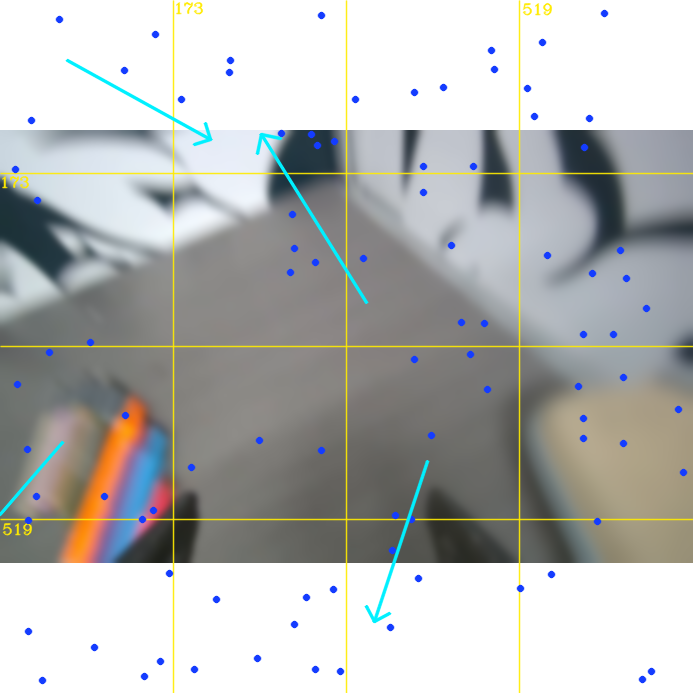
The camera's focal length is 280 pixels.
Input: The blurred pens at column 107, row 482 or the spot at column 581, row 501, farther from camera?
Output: the blurred pens at column 107, row 482
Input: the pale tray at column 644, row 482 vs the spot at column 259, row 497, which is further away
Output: the spot at column 259, row 497
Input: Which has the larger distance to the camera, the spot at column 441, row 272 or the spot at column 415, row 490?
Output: the spot at column 441, row 272
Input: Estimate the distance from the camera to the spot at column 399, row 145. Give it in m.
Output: 0.389 metres
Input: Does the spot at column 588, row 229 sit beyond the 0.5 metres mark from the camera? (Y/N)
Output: N
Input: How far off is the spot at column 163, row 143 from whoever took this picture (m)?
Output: 0.381 metres
